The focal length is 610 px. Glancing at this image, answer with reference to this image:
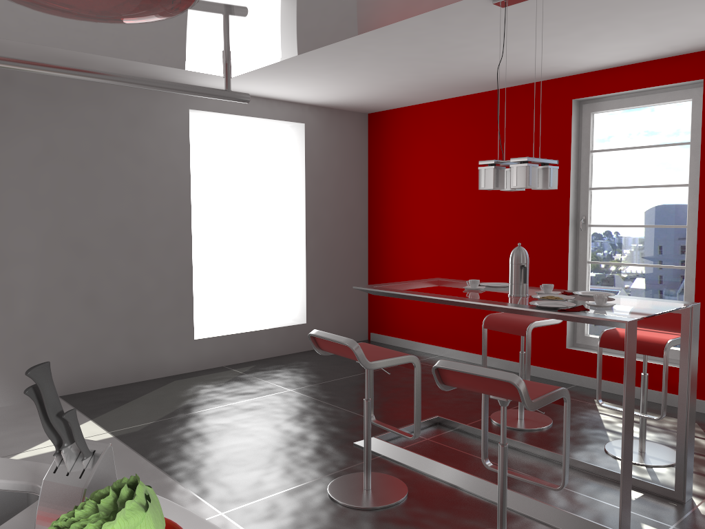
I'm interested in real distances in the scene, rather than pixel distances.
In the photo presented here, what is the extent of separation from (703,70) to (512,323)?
2282 mm

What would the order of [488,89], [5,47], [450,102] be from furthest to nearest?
[450,102], [488,89], [5,47]

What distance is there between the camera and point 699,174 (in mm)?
4392

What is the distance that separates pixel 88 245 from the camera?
196 inches

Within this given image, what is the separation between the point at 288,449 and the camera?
3.77m

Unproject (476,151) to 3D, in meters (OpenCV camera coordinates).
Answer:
(1.19, -1.08, 5.84)

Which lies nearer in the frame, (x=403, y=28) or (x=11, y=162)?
(x=403, y=28)

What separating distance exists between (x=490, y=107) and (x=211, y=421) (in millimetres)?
3713

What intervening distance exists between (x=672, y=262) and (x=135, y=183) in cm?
439

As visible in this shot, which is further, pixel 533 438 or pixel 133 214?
pixel 133 214

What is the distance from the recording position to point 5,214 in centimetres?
457

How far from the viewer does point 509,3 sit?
3.30 meters

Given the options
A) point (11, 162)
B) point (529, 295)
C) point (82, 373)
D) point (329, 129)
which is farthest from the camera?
point (329, 129)

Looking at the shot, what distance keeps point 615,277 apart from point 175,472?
3694 mm

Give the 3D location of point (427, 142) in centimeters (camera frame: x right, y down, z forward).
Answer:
(77, -125, 630)

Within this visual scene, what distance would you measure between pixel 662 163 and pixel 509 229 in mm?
1386

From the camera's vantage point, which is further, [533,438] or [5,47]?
[5,47]

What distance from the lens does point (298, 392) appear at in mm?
4998

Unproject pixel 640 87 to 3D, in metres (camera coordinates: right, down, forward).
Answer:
(2.20, -1.36, 4.67)

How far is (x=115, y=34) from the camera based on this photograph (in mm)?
657

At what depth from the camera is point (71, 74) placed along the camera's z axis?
2.15 ft

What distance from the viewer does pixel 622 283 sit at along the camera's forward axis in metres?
4.98

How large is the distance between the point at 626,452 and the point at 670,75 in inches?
124
